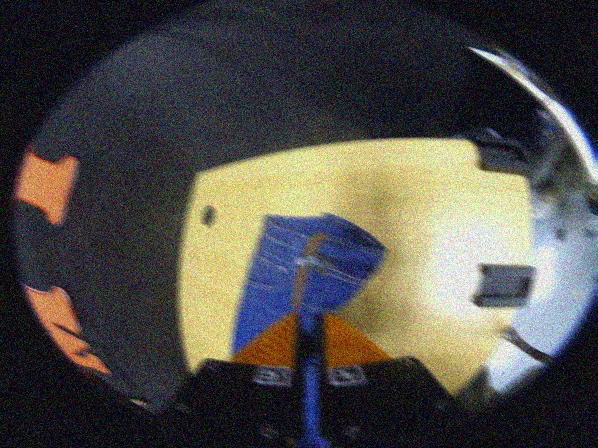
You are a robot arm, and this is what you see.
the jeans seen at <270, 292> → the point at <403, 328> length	8.1 inches
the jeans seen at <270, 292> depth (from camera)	11.7 inches
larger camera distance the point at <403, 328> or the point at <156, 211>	the point at <156, 211>
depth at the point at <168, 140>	17.1 inches
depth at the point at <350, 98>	23.2 inches
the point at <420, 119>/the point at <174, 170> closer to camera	the point at <174, 170>
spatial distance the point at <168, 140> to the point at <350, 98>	25.1 inches
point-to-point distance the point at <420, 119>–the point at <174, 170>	37.9 inches
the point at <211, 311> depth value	15.7 inches
